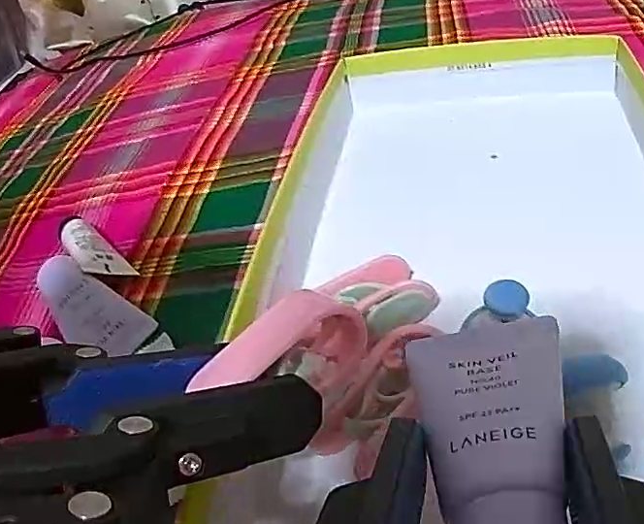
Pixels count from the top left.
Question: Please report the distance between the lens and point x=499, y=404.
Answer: 4.5 inches

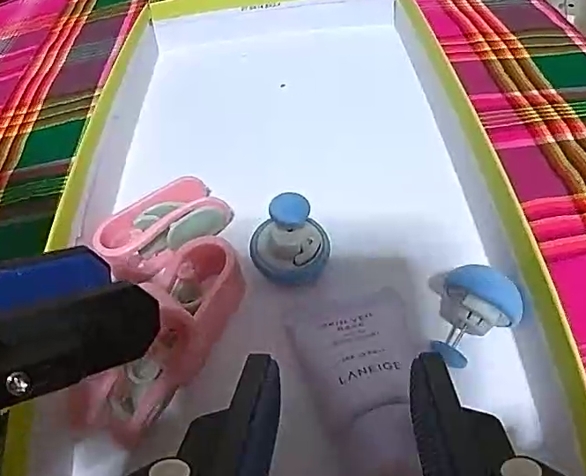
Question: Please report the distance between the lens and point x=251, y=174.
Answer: 9.0 inches

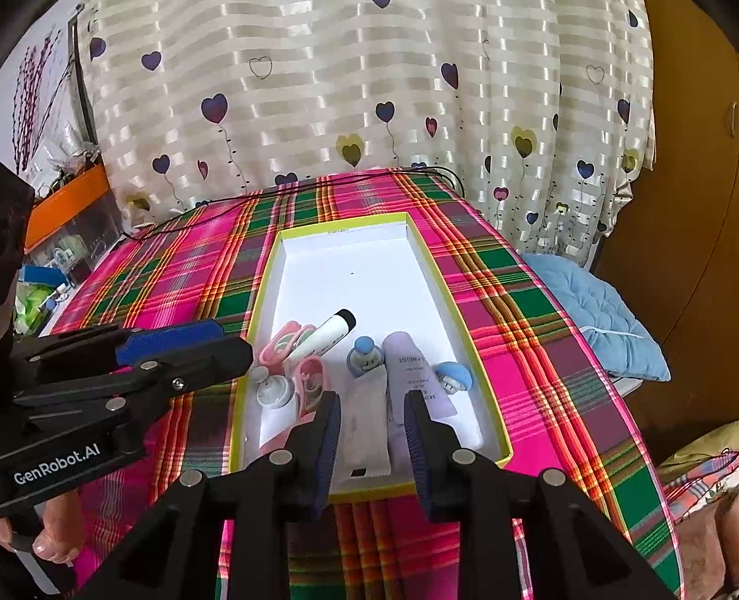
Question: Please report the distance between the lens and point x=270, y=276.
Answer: 11.0 inches

